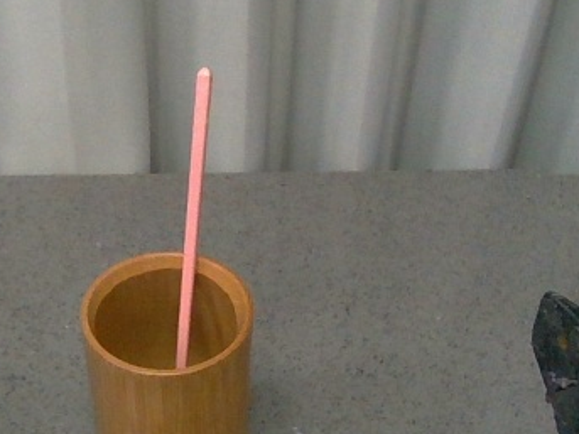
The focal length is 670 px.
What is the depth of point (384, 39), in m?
0.606
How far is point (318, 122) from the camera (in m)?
0.672
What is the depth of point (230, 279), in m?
0.334
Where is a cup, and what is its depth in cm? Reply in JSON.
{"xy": [173, 428], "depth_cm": 29.8}
